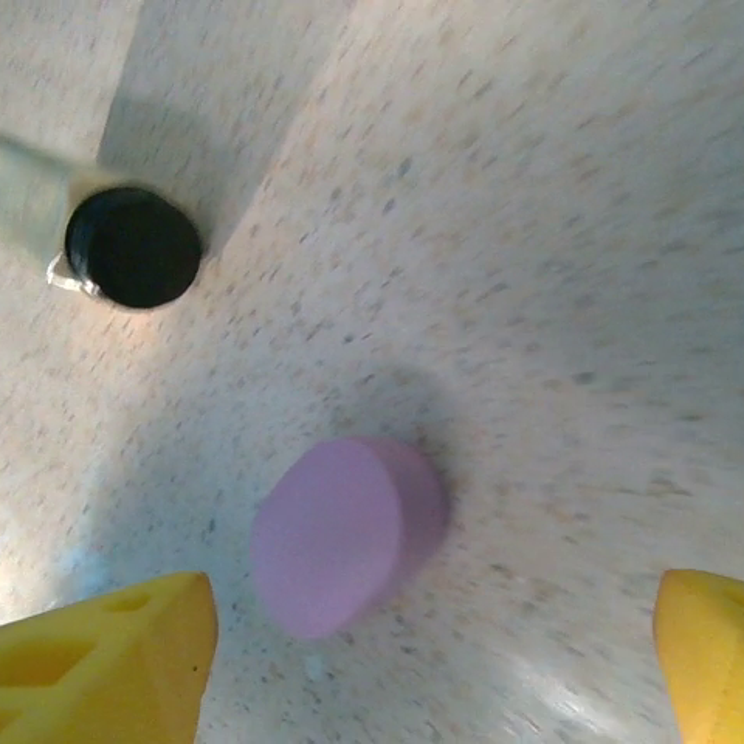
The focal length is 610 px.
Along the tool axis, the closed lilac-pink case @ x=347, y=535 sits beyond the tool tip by 47 mm.
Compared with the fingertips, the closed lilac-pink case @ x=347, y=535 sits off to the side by 20 mm to the left.
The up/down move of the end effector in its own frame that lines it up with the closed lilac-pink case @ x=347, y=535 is 28 mm down.
